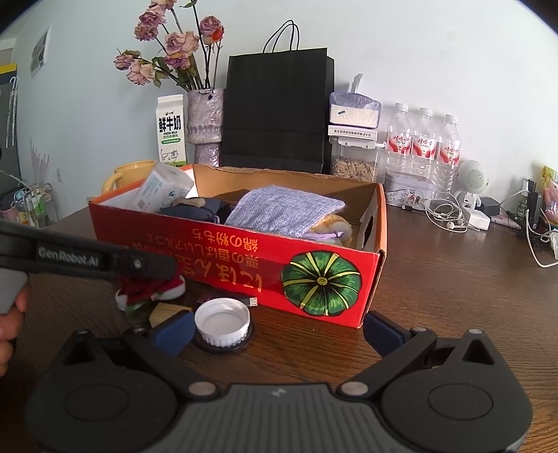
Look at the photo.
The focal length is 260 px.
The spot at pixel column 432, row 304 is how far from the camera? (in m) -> approx. 0.223m
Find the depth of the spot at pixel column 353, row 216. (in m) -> approx. 0.382m
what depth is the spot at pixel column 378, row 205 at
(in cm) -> approx. 26.3cm
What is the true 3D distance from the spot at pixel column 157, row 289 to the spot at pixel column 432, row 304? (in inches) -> approx. 9.9in
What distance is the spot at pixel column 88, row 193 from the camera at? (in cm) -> approx. 107.0cm
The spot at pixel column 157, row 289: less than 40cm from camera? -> yes
